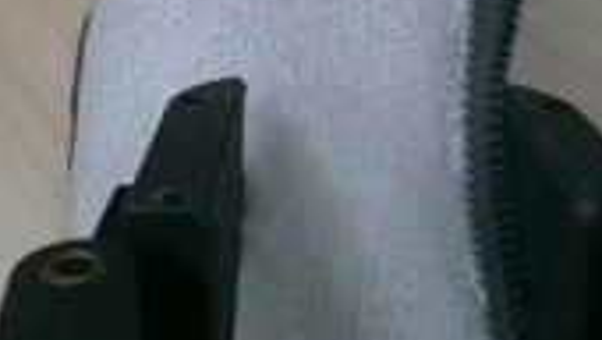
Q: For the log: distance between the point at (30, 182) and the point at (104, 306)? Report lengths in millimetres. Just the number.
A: 101
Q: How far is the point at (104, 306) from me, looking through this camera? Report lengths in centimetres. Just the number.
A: 6
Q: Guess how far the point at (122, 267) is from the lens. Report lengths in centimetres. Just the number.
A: 7
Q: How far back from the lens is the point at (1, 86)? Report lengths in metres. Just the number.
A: 0.17
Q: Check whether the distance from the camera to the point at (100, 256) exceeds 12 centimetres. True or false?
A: false
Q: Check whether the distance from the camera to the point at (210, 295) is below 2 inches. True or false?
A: false
